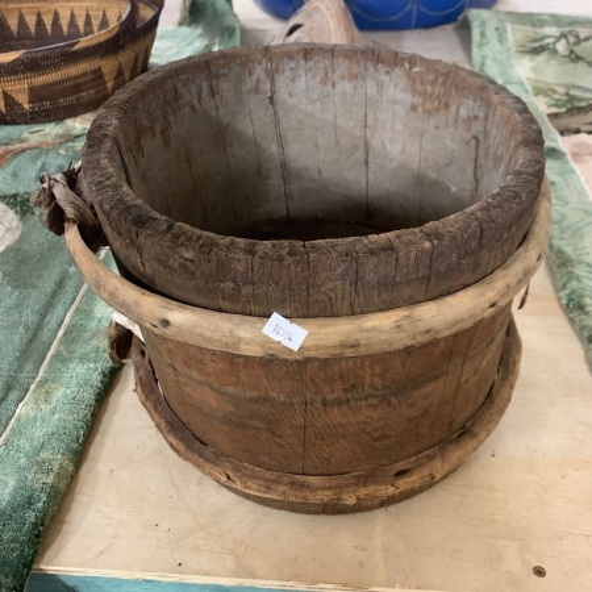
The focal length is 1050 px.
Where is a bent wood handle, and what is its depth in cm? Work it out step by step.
Location: (321, 329)
Edge pixels: (112, 305), (526, 282)
Size in pixels = sqrt((526 - 112)^2 + (305 - 282)^2) = 415 px
Physical size ≈ 22.6 cm
Distance = focal length * physical size / size in pixels = 1050 * 22.6 / 415 = 57.2 cm
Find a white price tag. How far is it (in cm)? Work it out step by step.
Location: (284, 332)
Edge pixels: (266, 322), (301, 341)
Size in pixels = sqrt((301 - 266)^2 + (341 - 322)^2) = 40 px
Physical size ≈ 2.1 cm
Distance = focal length * physical size / size in pixels = 1050 * 2.1 / 40 = 55.1 cm
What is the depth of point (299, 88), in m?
0.76
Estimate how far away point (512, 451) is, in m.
0.74
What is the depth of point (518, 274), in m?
0.59
